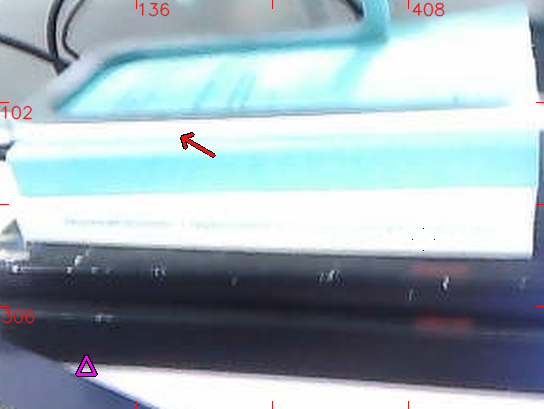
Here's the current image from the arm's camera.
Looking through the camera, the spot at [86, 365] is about 16in away.
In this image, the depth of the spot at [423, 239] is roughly 15in.
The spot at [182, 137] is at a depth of 16in.
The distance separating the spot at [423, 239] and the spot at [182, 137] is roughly 5in.
